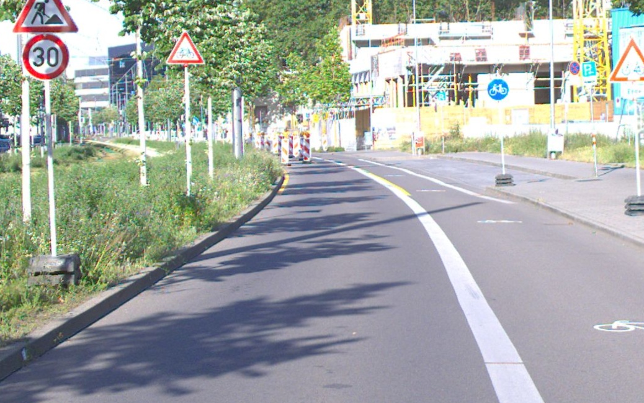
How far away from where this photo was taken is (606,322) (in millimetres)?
17252

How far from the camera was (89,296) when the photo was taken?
707 inches

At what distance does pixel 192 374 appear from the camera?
1349 cm

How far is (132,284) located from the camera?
20061mm

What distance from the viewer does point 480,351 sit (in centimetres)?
1497

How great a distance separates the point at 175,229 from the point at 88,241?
3189 mm

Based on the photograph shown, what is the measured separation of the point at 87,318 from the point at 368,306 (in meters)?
3.46

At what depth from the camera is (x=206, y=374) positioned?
13.5 meters

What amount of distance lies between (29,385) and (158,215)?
1270 centimetres

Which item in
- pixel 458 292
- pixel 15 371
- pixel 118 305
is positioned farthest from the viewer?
pixel 458 292

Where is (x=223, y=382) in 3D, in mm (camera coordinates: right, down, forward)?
(-609, 1106, 13160)

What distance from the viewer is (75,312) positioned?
672 inches

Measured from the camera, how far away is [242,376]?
44.2 ft

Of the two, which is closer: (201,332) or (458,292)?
(201,332)

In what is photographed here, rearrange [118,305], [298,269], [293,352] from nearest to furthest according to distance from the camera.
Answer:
[293,352]
[118,305]
[298,269]

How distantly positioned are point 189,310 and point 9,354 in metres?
4.39

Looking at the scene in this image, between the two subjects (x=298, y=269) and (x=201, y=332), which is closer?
(x=201, y=332)

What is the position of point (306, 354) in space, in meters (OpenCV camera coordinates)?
(-0.11, 1.06, 14.79)

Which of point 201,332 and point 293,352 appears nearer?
point 293,352

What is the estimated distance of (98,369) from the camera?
1392 cm

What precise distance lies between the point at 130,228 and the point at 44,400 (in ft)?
37.4

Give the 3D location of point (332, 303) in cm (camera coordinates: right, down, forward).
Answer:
(9, 91, 1925)

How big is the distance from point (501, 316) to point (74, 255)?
18.6 ft
